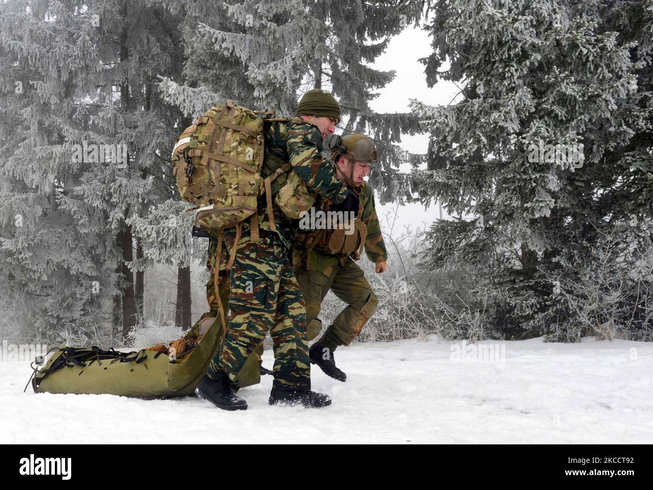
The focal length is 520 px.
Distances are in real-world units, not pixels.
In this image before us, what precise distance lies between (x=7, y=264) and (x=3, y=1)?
591 centimetres

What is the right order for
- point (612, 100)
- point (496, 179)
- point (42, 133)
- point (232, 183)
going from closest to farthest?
point (232, 183) → point (612, 100) → point (496, 179) → point (42, 133)

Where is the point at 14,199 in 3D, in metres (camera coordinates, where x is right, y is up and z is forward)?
(-6.68, 0.97, 11.05)

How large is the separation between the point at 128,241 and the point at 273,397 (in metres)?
10.7

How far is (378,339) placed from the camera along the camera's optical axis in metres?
7.40

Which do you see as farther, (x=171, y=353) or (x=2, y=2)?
(x=2, y=2)

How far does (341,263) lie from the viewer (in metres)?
4.05

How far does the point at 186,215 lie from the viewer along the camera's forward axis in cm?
846

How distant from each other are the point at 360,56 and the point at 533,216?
5773 millimetres

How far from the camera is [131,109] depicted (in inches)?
491

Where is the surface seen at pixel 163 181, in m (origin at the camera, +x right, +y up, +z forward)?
(-3.89, 1.51, 12.33)

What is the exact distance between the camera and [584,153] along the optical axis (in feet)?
21.0

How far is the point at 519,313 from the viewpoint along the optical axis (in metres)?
6.33

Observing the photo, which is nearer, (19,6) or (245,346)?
(245,346)

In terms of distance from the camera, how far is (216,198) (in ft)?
10.5

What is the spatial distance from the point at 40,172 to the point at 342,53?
695 cm

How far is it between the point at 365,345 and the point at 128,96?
9364mm

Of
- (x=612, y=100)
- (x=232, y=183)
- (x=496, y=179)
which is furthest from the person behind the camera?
(x=496, y=179)

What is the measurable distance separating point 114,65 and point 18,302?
6176 millimetres

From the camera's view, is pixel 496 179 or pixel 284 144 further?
pixel 496 179

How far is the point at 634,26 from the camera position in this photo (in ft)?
21.2

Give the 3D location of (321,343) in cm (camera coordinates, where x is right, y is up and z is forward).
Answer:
(-4, -81, 423)
